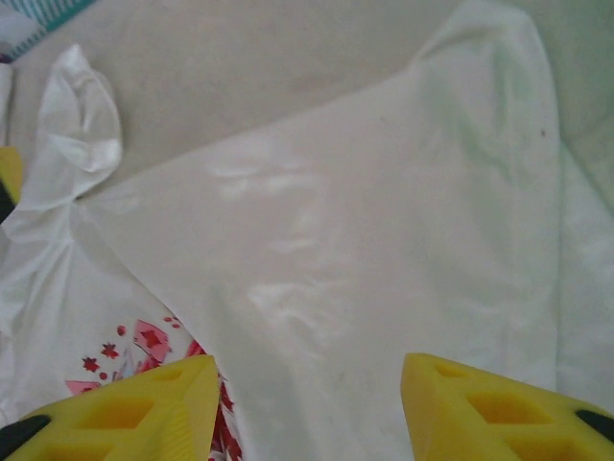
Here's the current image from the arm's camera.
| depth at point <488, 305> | 19.3 cm |
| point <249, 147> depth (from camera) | 27.5 cm |
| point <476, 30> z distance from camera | 20.9 cm |
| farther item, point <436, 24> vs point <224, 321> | point <224, 321> |
